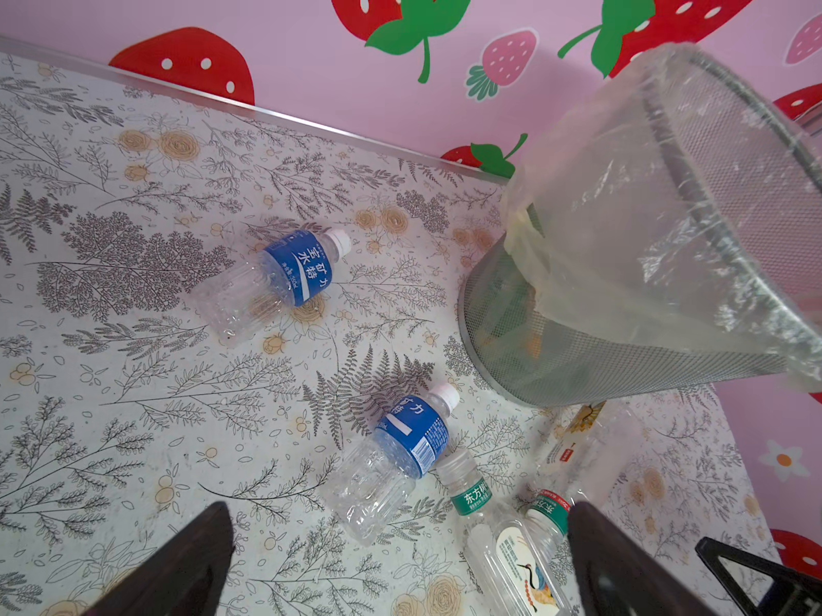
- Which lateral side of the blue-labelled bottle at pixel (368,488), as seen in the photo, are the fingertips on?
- Right.
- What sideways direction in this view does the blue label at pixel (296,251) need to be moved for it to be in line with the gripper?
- Right.
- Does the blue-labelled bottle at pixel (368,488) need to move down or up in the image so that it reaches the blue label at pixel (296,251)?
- Up.
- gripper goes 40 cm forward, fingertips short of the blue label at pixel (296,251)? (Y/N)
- N.
